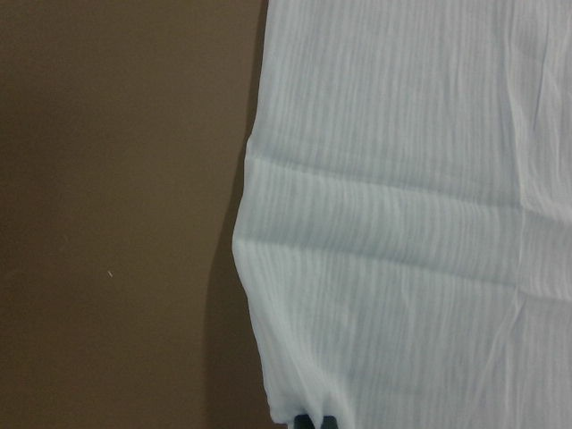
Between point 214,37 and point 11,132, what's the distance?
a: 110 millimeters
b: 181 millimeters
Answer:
a
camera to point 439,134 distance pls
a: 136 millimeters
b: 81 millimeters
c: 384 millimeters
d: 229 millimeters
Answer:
d
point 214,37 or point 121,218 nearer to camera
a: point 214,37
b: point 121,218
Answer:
b
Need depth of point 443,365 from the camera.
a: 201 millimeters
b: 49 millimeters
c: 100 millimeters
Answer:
a
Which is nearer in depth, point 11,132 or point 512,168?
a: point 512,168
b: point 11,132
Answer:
b
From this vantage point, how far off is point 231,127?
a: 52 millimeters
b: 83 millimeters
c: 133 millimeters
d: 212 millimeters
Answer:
d
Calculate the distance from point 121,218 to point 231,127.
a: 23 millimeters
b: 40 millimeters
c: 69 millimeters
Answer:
c
